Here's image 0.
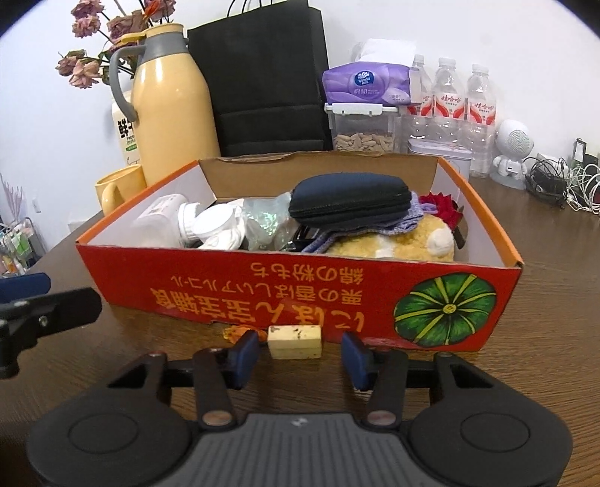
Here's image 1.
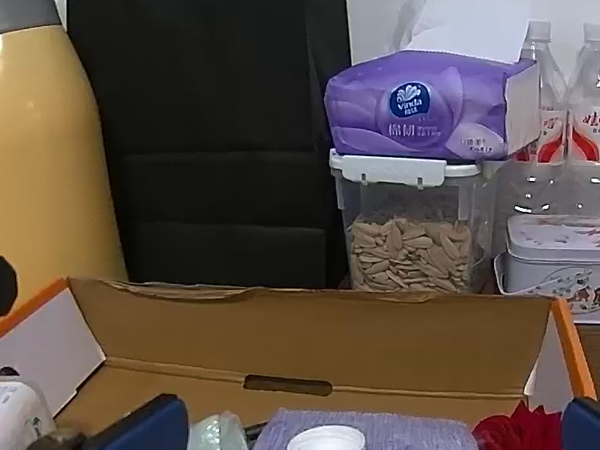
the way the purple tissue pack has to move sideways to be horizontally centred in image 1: left.
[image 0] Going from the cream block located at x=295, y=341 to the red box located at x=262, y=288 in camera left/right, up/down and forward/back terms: 2 cm to the left, 3 cm up and 0 cm forward.
